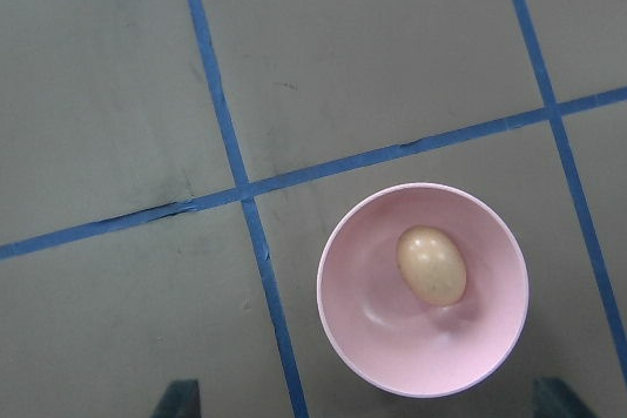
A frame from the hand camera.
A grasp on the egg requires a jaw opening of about 4.3 centimetres.
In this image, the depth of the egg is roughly 37.0 centimetres.
